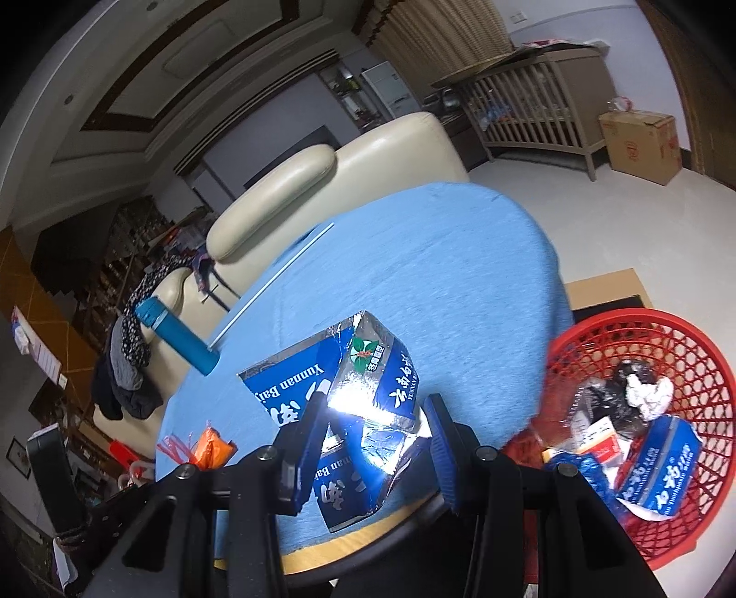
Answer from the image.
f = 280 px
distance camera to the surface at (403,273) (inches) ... 15
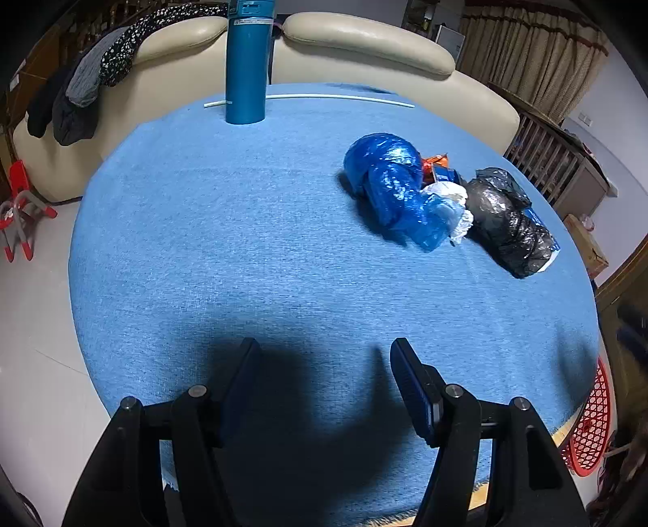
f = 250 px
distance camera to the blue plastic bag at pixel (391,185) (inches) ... 6
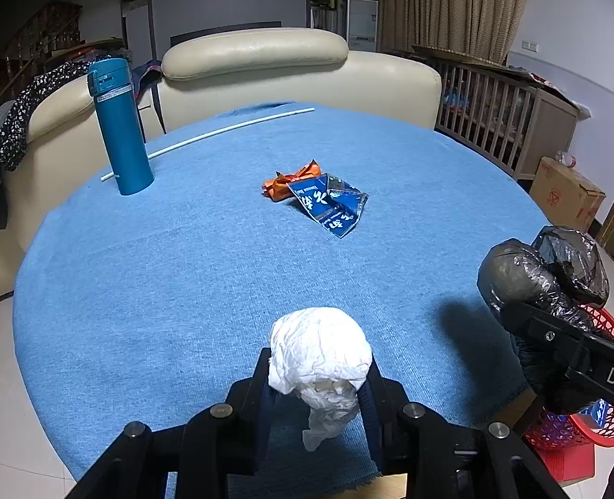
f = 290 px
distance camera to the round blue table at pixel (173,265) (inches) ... 10
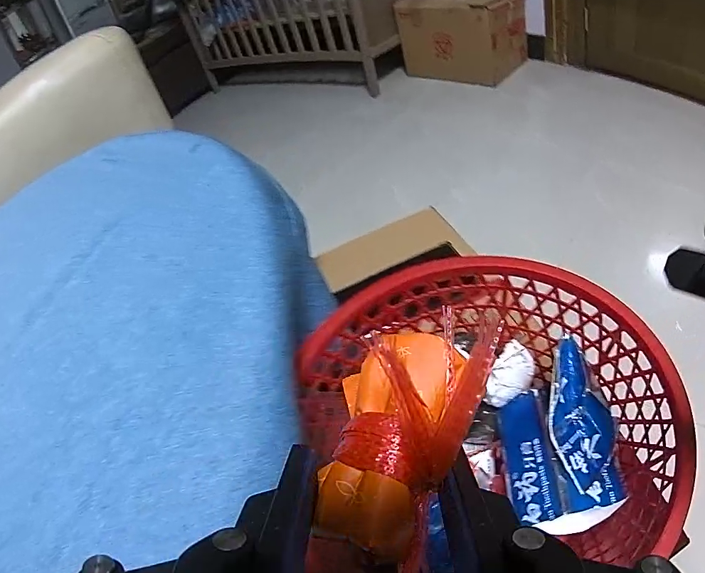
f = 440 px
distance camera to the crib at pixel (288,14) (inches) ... 68
